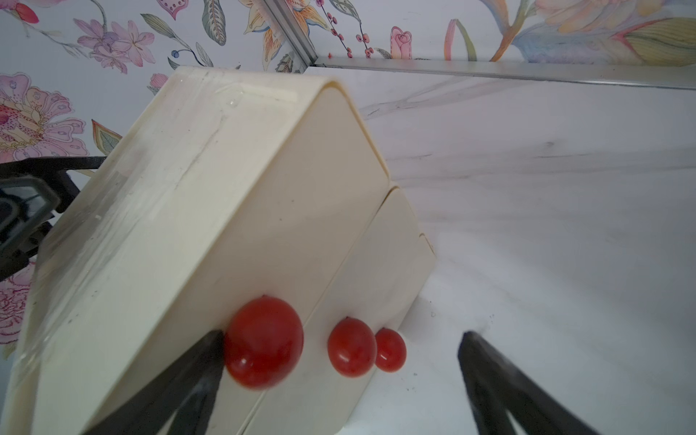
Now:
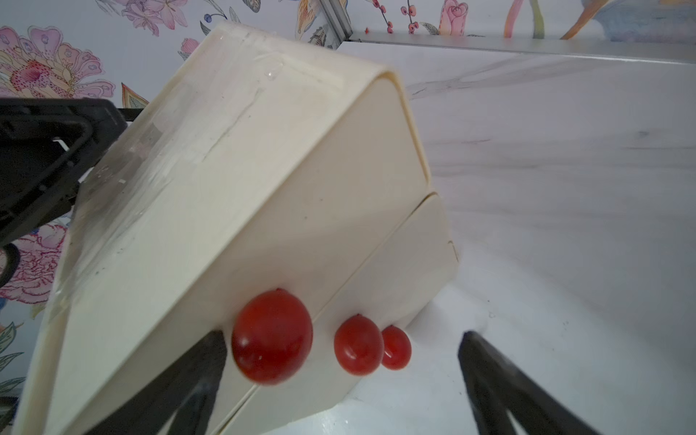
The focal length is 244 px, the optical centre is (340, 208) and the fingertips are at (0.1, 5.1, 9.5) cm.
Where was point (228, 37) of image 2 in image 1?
[188, 78]
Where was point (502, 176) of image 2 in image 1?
[444, 187]
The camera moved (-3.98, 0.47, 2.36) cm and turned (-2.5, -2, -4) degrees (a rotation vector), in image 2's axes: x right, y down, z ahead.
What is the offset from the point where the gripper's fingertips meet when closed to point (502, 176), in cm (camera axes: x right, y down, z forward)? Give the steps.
Same point in image 1: (444, 187)
Lens distortion: small
Without the rotation = (444, 187) rotated by (2.5, 2, 4) degrees = (456, 184)
Parallax in x = 456 − 502 = -46 px
Pixels from centre = 456 − 340 = 116 px
Depth = (focal length × move right − pixels from centre × move ahead) / parallax = (244 × (-3.98) − 116 × 2.36) / (-46) = (-971.12 − 273.76) / (-46) = -1244.88 / (-46) = 27.1 cm
Right of the camera ≈ 18.2 cm
Down from the camera ≈ -3.4 cm
Offset = (right, down, depth) − fingertips = (18.2, -3.4, 27.1) − (0.1, 5.1, 9.5) = (18.1, -8.5, 17.6) cm
Is that point where the fingertips would close? no
